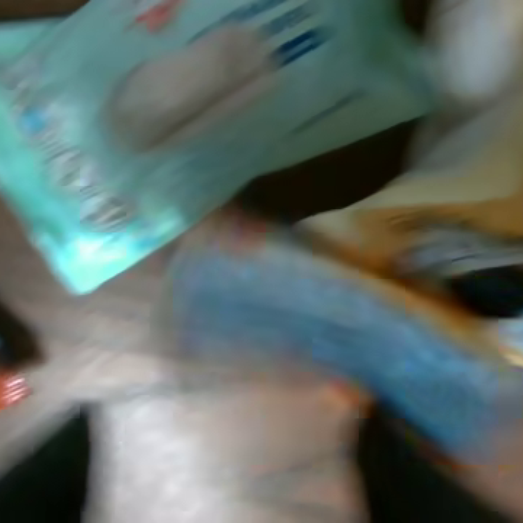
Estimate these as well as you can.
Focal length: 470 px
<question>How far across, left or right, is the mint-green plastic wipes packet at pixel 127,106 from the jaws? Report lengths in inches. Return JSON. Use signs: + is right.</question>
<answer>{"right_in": -0.9}</answer>
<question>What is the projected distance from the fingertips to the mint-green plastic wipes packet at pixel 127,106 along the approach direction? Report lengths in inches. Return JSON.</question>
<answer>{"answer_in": 2.1}</answer>
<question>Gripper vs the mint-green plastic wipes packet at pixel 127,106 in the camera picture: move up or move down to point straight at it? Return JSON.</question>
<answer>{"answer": "up"}</answer>
